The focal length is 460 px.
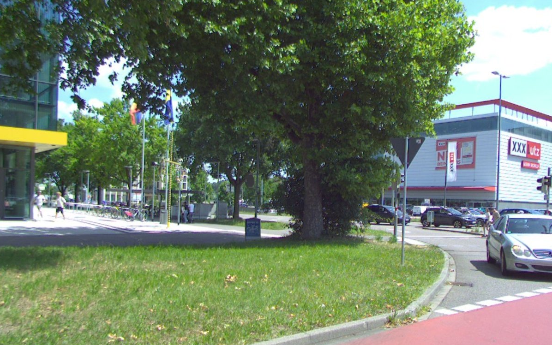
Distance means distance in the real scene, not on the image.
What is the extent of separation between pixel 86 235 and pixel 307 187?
10.8 metres

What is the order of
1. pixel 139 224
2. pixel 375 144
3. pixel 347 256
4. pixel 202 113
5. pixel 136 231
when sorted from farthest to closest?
1. pixel 139 224
2. pixel 136 231
3. pixel 375 144
4. pixel 202 113
5. pixel 347 256

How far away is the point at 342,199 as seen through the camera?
684 inches

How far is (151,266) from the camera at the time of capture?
8160 millimetres

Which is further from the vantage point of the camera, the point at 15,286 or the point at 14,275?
the point at 14,275

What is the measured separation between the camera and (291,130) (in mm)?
17620

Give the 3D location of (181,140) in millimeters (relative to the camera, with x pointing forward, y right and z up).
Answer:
(36566, -7532, 2402)

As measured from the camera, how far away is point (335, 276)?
822 cm

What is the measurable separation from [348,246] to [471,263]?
336 cm

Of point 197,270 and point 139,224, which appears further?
point 139,224

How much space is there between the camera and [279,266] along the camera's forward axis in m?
8.40

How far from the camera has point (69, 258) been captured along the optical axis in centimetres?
955

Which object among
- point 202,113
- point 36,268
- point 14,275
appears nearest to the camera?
point 14,275

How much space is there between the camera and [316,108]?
1701 cm

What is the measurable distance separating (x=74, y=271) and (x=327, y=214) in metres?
11.5

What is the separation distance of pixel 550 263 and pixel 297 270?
5.64m

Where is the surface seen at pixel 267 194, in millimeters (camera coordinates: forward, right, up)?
(18357, -335, -844)

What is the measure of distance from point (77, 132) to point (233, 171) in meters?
36.2

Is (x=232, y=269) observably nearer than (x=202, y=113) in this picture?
Yes

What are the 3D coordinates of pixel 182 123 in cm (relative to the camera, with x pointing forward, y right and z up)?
(3565, -728, 364)

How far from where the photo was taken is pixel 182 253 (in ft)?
34.4

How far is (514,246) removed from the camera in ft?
33.9

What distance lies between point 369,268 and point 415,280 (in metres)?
1.14
